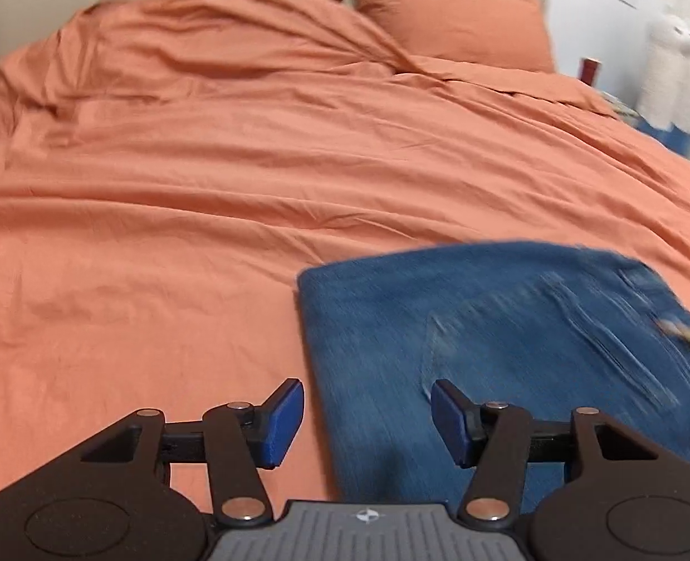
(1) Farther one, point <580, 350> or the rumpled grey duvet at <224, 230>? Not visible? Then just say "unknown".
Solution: unknown
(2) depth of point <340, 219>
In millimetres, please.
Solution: 375 millimetres
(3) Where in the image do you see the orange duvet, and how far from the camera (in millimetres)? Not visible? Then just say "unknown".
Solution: <252, 184>, 411 millimetres
